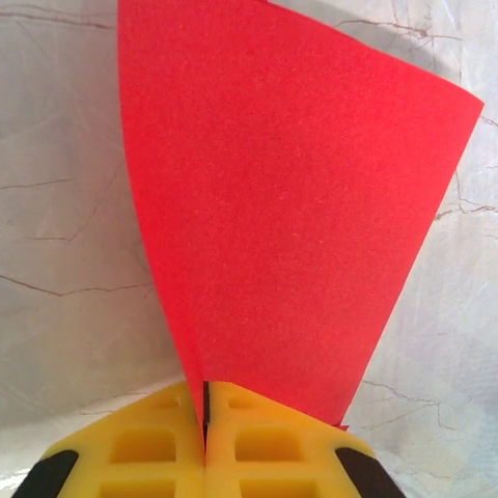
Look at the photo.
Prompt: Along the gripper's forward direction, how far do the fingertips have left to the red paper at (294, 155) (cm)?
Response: approximately 2.8 centimeters

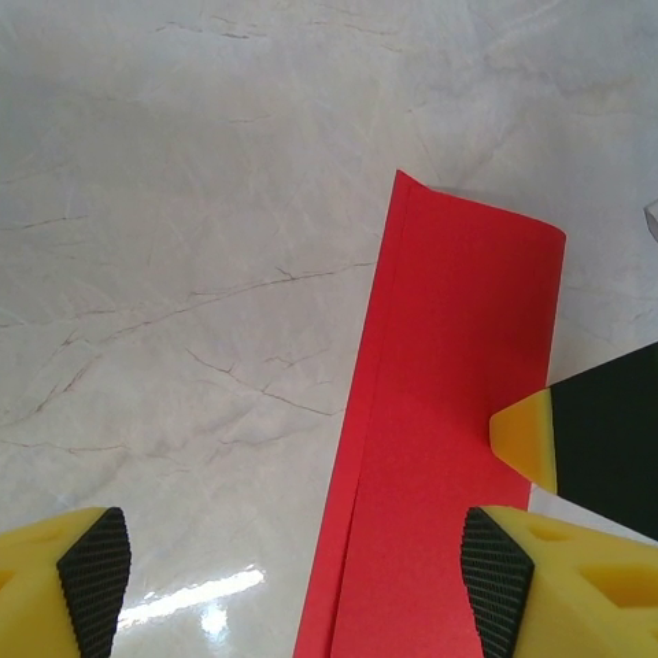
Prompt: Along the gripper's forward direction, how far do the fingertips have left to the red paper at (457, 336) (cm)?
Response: approximately 14.0 centimeters

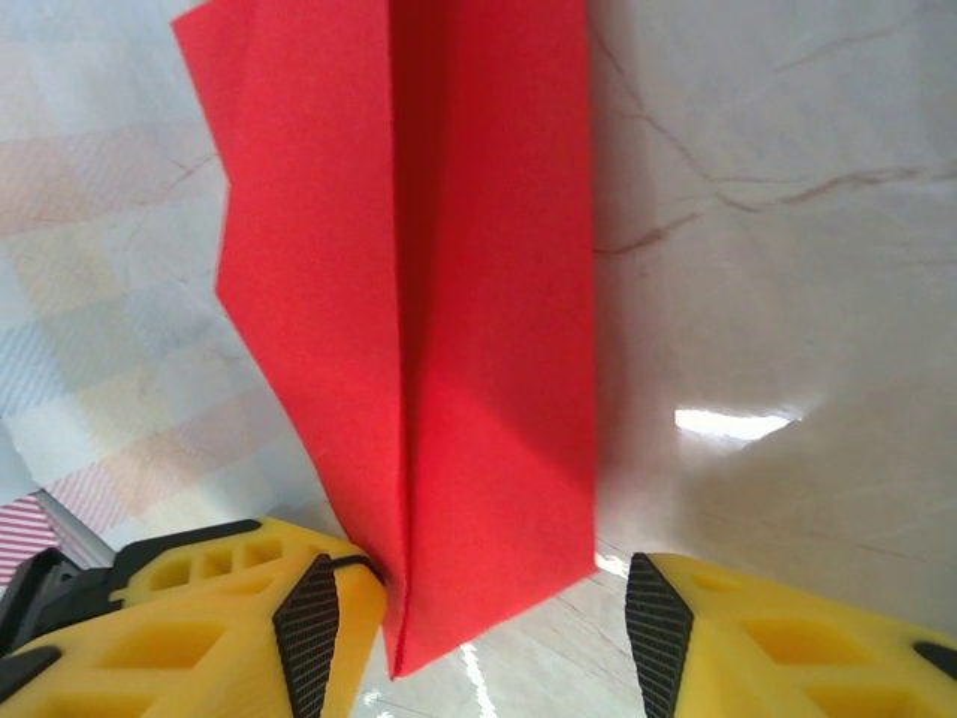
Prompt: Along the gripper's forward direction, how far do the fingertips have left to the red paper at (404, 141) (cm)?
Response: approximately 3.2 centimeters

